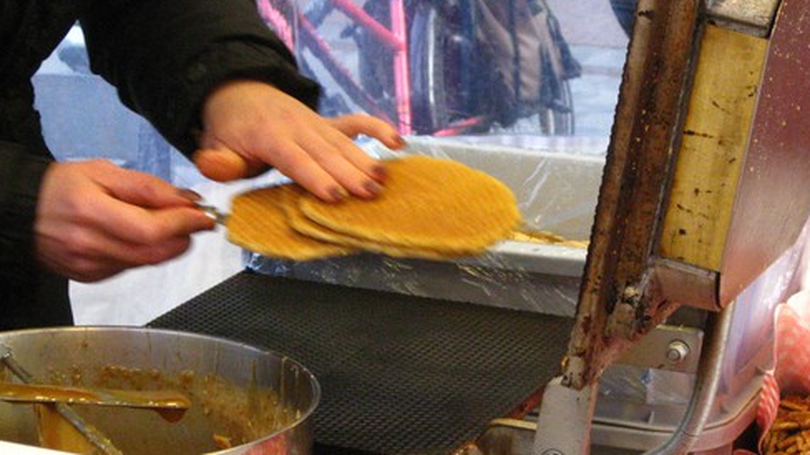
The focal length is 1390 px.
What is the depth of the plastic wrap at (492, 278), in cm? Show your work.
Edges: (245, 255), (576, 302)
Physical span ≈ 33.5 cm
Span in pixels = √((576 - 245)² + (302 - 255)²) = 334 px
Depth = focal length × physical span / span in pixels = 1390 × 33.5 / 334 = 139.4 cm
